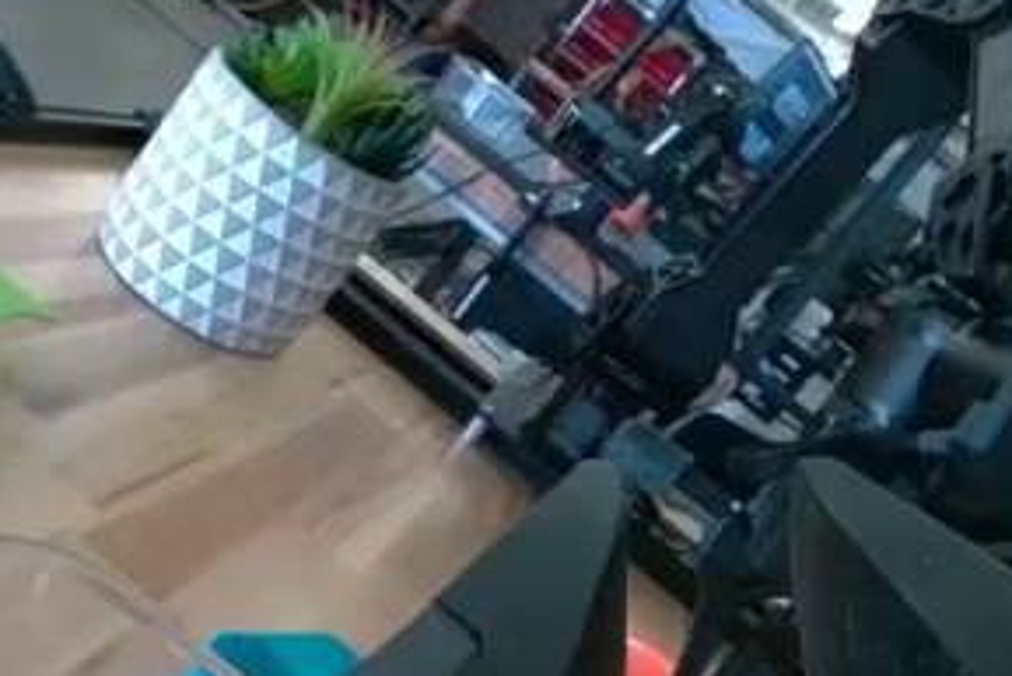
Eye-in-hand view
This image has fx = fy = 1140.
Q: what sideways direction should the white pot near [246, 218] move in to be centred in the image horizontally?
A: right
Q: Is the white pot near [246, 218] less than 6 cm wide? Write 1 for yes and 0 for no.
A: 0
